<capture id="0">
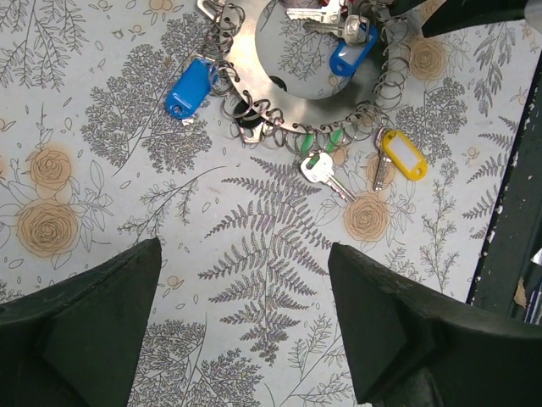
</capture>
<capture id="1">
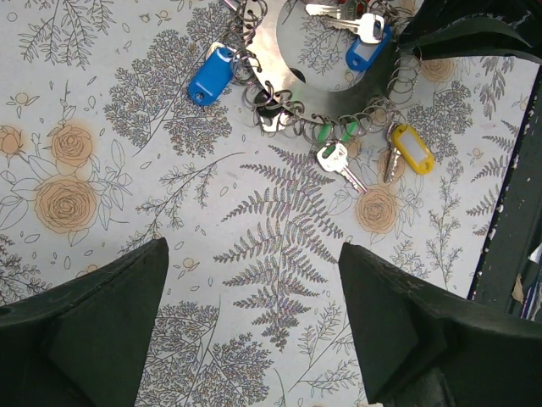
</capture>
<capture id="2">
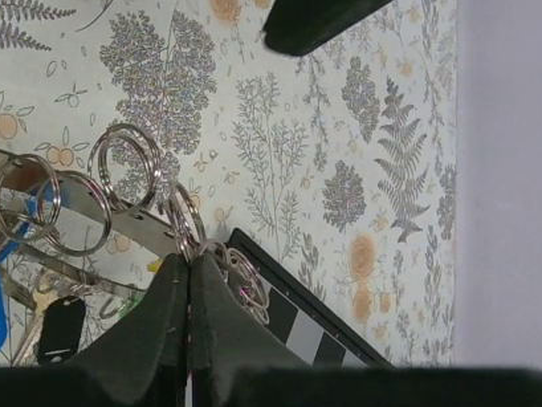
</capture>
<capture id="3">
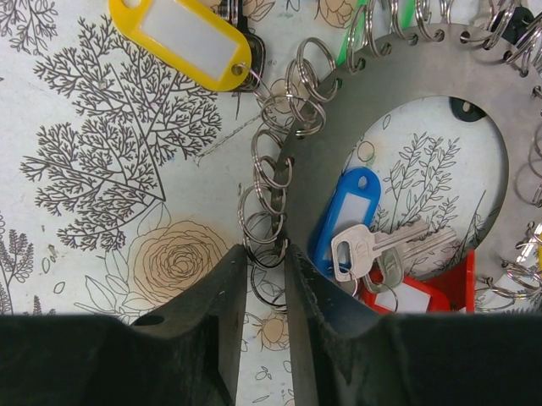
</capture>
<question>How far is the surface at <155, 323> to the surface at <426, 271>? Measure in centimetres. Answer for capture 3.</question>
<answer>~14.9 cm</answer>
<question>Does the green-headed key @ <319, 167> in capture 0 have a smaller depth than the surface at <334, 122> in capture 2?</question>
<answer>yes</answer>
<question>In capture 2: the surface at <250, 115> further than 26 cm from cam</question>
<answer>yes</answer>
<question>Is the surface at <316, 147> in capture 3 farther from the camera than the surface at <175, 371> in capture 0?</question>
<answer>no</answer>
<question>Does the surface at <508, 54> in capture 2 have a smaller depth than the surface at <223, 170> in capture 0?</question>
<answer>no</answer>
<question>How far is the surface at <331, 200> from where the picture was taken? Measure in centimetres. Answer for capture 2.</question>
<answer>~48.6 cm</answer>
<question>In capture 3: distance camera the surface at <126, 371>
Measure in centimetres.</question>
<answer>~3.5 cm</answer>
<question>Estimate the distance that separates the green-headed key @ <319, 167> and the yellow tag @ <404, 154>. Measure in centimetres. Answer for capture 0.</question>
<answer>~7.9 cm</answer>
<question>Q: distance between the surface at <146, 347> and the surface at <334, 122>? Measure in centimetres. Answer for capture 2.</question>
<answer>~41.9 cm</answer>
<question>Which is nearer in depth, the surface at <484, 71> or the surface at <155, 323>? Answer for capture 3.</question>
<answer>the surface at <155, 323></answer>
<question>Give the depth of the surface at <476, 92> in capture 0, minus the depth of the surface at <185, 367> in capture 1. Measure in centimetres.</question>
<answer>7.0 cm</answer>
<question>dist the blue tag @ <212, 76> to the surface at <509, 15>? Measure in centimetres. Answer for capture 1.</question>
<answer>~19.1 cm</answer>
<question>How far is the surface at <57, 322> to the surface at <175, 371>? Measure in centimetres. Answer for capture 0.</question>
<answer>~21.4 cm</answer>
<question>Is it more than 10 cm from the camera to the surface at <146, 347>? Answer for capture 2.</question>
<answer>no</answer>
